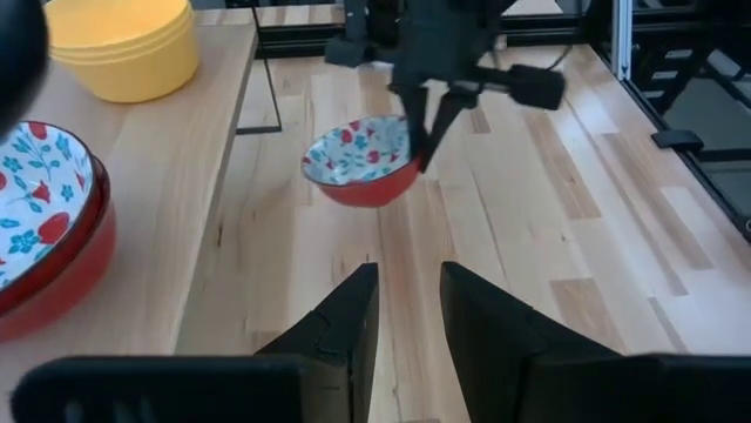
Question: Current distance from fingertips to the top patterned bowl located at (x=45, y=158)?
1) 1507mm
2) 796mm
3) 222mm
4) 420mm
Answer: 3)

